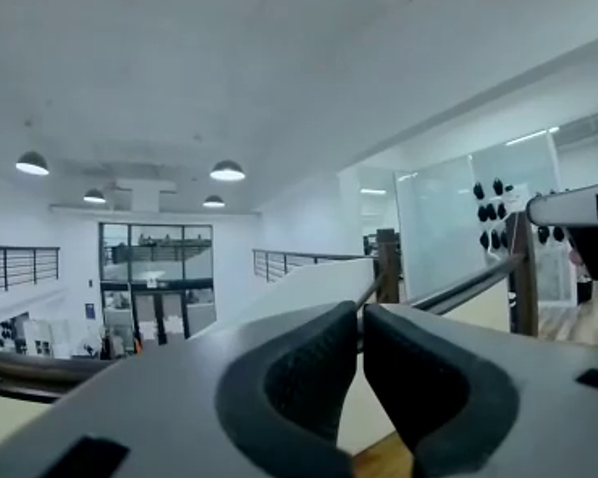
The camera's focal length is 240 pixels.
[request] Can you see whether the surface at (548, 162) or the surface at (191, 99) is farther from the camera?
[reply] the surface at (191, 99)
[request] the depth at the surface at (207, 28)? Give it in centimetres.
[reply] 203 cm
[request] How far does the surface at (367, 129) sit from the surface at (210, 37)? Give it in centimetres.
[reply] 209 cm
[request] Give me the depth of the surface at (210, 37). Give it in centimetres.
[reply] 217 cm
